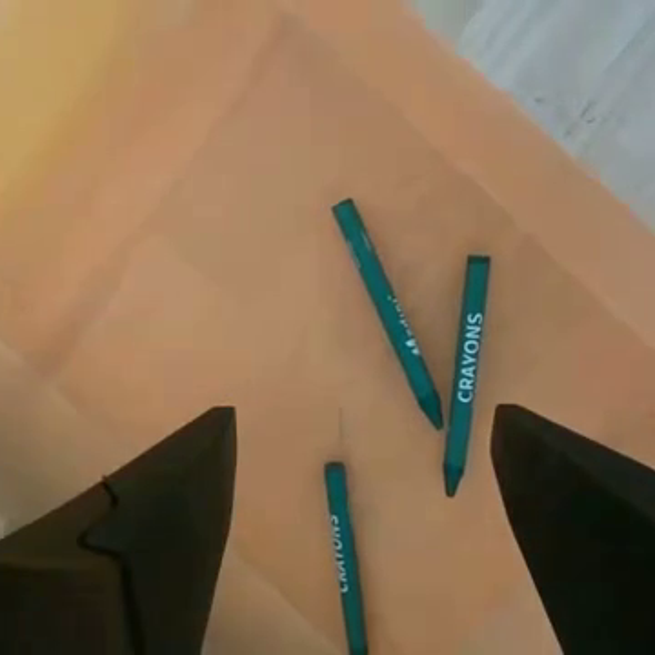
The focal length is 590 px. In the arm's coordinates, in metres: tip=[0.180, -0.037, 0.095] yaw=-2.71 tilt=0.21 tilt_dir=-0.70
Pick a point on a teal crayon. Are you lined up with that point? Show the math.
Teal crayon: pixel (395, 328)
Where the gripper would land: (370, 339)
Error right in the image ≈ 0.009 m
Error up in the image ≈ 0.005 m
Image right, in the arm's axes = (cos(yaw), sin(yaw)) = (cos(-2.71), sin(-2.71)) = (-0.908, -0.418)
Image up, in the arm's axes = (-sin(yaw), cos(yaw)) = (0.418, -0.908)
Move = error right · image right + error up · image up = 0.009 · (-0.908, -0.418) + 0.005 · (0.418, -0.908) = (-0.006, -0.008) m
Goal = tip + move = (0.180, -0.037) + (-0.006, -0.008) = (0.174, -0.045) m
Length of the move = √((-0.006)² + (-0.008)²) = 0.010 m
Lined up (within 0.02 m)? 0.010 < 0.02, so yes
